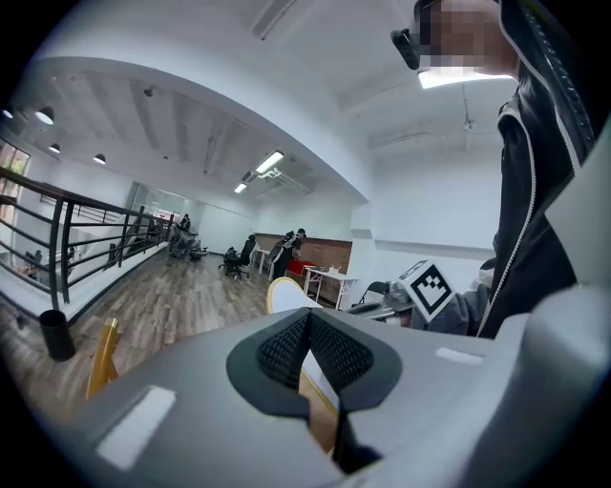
Measured from the camera, the closer of the surface at (x=326, y=149) and the surface at (x=178, y=218) is the surface at (x=326, y=149).
The distance from the camera to the surface at (x=410, y=202) is 2.02 m.
The depth at the surface at (x=387, y=251) is 2.26 m.
In the comparison between the surface at (x=332, y=270) and the surface at (x=208, y=217), the closer to the camera is the surface at (x=332, y=270).
The estimated depth of the surface at (x=252, y=291) from the camera is 2.78 m.
